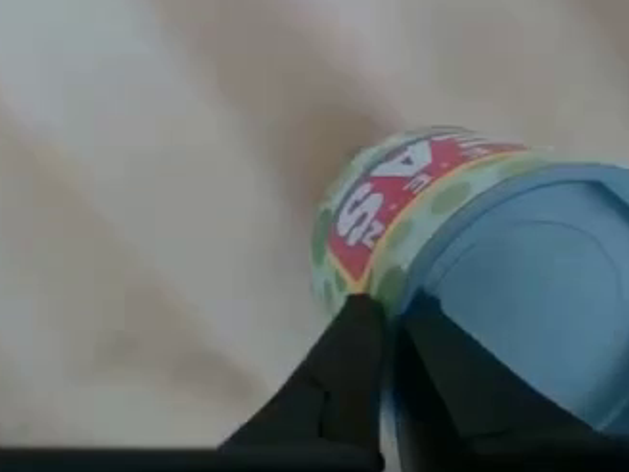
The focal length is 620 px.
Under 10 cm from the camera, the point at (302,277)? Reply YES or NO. NO
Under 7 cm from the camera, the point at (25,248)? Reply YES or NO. NO
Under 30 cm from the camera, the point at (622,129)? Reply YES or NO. YES
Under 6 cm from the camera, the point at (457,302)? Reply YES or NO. NO
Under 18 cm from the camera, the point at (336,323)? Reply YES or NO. YES
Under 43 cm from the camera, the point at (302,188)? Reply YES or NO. YES
